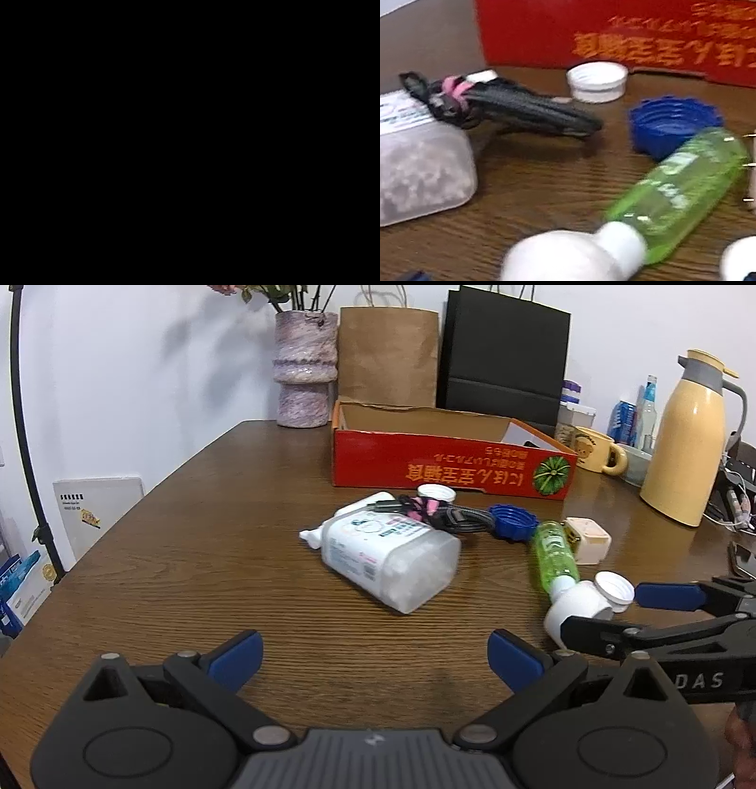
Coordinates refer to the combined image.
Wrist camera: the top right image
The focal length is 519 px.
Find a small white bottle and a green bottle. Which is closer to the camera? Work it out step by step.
Small white bottle: pixel (567, 271), depth ≈ 16.1 cm
Green bottle: pixel (677, 186), depth ≈ 22.2 cm
Compare the depths: 16.1 < 22.2
Closer to the camera: small white bottle
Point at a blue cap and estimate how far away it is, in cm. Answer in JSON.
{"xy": [674, 123], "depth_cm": 30.2}
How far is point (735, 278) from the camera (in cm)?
19.0
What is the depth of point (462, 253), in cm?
23.1
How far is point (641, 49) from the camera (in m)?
0.384
